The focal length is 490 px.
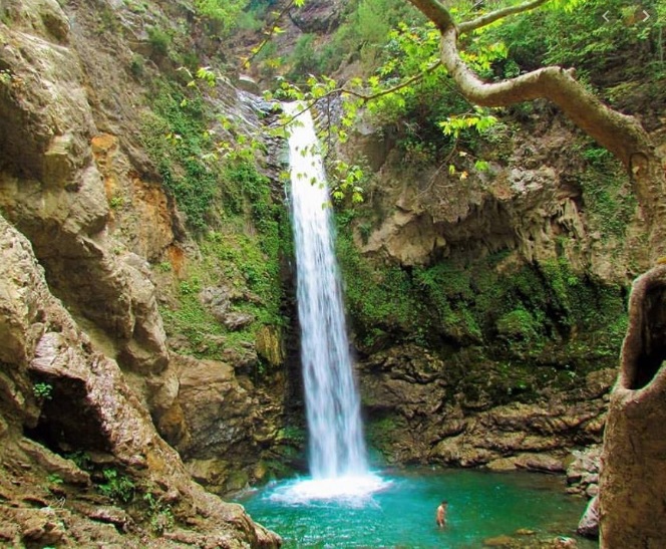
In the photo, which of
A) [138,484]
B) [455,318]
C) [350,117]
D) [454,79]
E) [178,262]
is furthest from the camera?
[455,318]

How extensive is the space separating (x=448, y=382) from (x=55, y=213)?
9.96 m

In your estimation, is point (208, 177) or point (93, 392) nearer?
point (93, 392)

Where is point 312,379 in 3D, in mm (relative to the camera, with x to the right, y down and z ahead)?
(-513, 2627, 12234)

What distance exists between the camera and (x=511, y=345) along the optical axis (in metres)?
12.6

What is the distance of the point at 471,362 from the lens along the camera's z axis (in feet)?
41.8

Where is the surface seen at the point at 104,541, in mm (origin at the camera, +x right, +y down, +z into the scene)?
(-1616, 1889, 3473)

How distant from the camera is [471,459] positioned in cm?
1132

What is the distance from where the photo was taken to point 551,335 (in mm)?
12445

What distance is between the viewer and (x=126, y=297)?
7027mm

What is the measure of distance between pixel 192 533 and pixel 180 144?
9.29 m

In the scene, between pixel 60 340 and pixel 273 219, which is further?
pixel 273 219

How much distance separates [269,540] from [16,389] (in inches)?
122

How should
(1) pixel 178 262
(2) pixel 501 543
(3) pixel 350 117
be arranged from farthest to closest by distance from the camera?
(1) pixel 178 262
(2) pixel 501 543
(3) pixel 350 117

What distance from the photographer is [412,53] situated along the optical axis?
16.1 ft

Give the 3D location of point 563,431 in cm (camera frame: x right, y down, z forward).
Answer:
(520, 353, 1107)

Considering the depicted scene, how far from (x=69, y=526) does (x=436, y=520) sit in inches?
241

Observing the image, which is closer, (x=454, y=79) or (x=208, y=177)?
(x=454, y=79)

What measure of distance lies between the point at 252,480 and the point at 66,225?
656 centimetres

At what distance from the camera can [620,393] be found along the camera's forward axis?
229 cm

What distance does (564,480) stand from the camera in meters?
9.70

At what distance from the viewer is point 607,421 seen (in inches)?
93.7

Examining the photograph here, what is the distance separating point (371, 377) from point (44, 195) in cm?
898
